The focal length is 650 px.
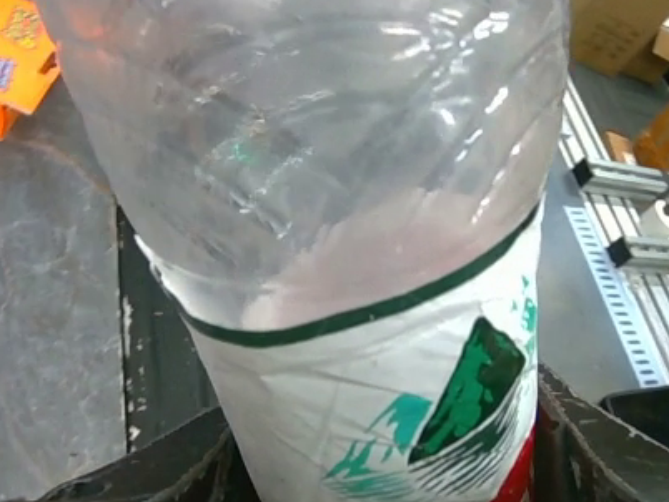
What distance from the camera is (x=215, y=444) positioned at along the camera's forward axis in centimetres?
9.1

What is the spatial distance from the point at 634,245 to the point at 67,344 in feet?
1.873

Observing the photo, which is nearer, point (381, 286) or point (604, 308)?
point (381, 286)

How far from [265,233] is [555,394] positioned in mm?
68

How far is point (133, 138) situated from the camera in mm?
67

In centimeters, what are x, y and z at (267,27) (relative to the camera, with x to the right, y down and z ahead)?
(-0.6, -2.0, 6.0)

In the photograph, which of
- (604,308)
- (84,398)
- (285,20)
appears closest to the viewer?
(285,20)

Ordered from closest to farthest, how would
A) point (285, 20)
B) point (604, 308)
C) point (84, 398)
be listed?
point (285, 20) < point (84, 398) < point (604, 308)

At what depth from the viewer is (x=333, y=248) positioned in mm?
65

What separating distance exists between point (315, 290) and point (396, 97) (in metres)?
0.020

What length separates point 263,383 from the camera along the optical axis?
0.073 meters

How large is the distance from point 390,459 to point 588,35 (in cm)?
303.8

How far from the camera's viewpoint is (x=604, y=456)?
0.270 ft

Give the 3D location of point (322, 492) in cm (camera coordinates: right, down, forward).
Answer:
(-0.1, 2.7, 7.4)

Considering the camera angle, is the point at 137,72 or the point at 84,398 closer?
the point at 137,72

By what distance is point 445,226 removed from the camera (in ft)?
0.213

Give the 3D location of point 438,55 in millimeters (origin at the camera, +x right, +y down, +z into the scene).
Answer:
(10, -19, 63)

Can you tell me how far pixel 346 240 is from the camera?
0.064 meters

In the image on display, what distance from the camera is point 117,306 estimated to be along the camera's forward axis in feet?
1.490

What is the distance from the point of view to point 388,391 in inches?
2.77

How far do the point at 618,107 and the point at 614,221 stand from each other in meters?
2.259

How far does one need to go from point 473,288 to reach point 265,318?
2.2 cm
